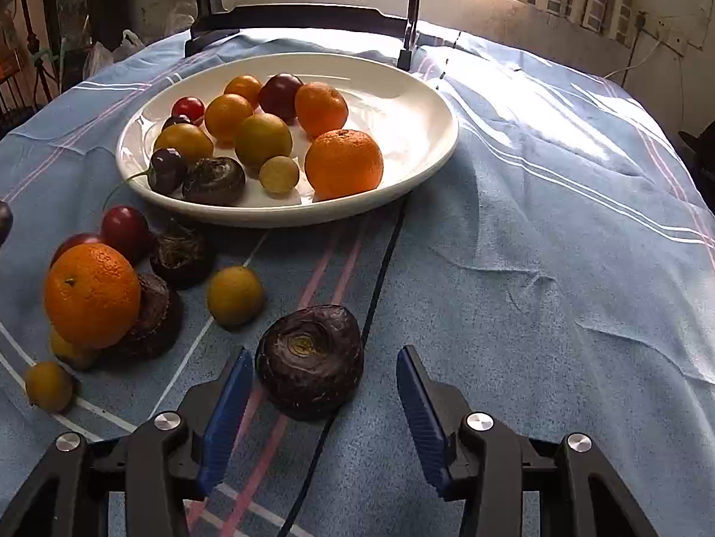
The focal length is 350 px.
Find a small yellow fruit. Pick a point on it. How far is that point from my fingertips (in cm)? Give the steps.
Where the fingertips would meet: at (328, 362), depth ≈ 12.9 cm
Small yellow fruit: at (236, 297), depth ≈ 14.9 cm
Forward = object depth - fingertip depth = 14.9 - 12.9 = 2.0 cm
Right of the fingertips ≈ -4.0 cm
Down from the fingertips ≈ -2.2 cm
Distance = √(forward² + right² + down²) = √(2.0² + (-4.0)² + (-2.2)²) = 5.0 cm
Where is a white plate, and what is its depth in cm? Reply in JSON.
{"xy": [391, 105], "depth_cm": 29.0}
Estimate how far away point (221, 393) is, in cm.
9.1
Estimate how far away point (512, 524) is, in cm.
4.5
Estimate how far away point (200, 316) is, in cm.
16.1
